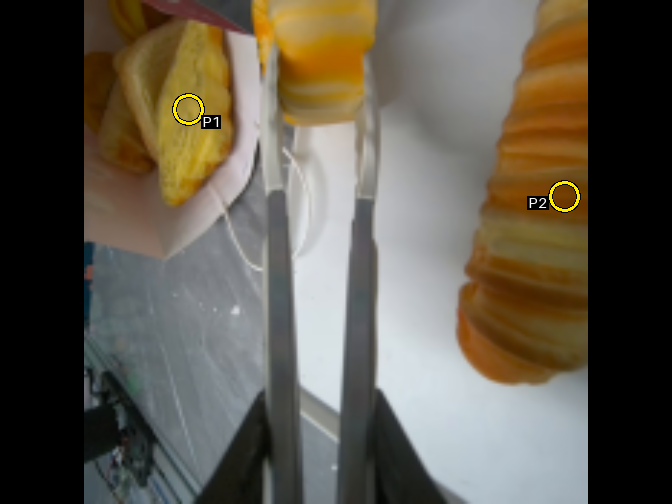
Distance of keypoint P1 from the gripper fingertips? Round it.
About 0.24m
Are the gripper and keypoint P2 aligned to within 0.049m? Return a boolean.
False
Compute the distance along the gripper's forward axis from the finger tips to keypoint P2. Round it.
About 0.03m
